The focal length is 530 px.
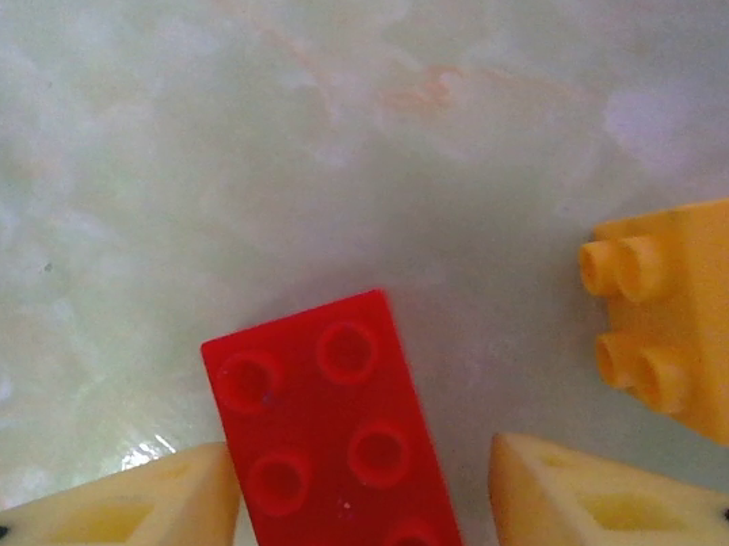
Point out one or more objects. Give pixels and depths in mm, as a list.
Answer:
- red brick [336,451]: 82 mm

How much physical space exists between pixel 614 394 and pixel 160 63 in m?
0.110

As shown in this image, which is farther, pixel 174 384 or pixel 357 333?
pixel 174 384

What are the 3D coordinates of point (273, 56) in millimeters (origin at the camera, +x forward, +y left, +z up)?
(103, 18, 43)

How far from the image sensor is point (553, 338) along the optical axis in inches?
3.96

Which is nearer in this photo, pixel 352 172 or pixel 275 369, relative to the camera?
pixel 275 369

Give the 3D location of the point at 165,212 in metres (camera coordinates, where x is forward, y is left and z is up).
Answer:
(0.105, 0.040, 0.012)

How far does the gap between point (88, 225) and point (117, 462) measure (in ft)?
0.159

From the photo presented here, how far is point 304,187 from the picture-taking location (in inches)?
4.06

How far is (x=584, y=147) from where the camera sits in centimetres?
10.0

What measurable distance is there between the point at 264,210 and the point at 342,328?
34mm

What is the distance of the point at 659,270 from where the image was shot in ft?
0.242

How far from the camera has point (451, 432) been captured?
0.334ft

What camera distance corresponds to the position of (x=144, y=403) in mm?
106

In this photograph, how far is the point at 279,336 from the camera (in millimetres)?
83

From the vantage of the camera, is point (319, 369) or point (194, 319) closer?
point (319, 369)

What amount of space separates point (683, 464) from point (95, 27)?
0.472 ft

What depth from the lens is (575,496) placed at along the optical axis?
6.9cm
